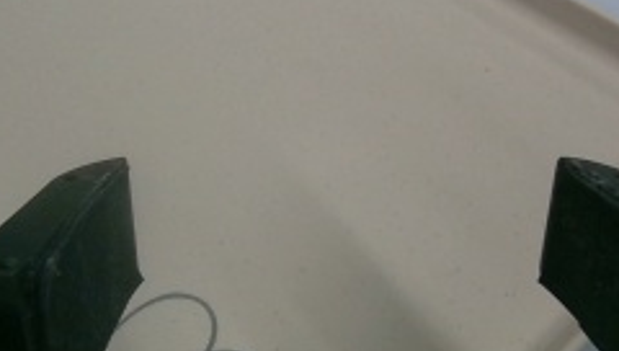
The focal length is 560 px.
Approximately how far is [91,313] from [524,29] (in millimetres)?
180

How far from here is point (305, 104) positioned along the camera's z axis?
0.20 metres

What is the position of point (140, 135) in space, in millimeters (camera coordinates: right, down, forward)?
(-60, -14, 198)

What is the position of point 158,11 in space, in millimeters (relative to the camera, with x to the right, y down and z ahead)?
(-63, -69, 234)

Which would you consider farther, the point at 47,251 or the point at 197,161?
the point at 197,161

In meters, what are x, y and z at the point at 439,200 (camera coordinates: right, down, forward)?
(0.039, 0.007, 0.169)

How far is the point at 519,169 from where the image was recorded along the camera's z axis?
0.17m

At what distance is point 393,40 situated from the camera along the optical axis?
0.21 m

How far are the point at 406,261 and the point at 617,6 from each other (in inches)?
5.30

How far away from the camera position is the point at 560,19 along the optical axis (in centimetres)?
19.9

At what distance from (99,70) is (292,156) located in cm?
9.1

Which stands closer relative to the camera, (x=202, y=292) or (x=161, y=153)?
(x=202, y=292)

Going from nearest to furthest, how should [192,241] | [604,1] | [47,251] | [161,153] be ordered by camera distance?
[47,251] < [192,241] < [161,153] < [604,1]

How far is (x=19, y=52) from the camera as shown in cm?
23.1

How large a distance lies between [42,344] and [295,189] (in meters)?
0.12

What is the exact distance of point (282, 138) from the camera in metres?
0.19

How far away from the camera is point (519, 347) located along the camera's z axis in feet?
0.47

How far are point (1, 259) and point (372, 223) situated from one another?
11.6 cm

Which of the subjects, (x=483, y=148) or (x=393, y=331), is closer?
(x=393, y=331)

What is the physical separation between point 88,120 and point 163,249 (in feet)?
0.21

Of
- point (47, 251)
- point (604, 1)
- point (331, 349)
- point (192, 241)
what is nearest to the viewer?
point (47, 251)

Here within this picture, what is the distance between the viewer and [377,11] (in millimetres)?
218

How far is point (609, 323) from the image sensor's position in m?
0.08
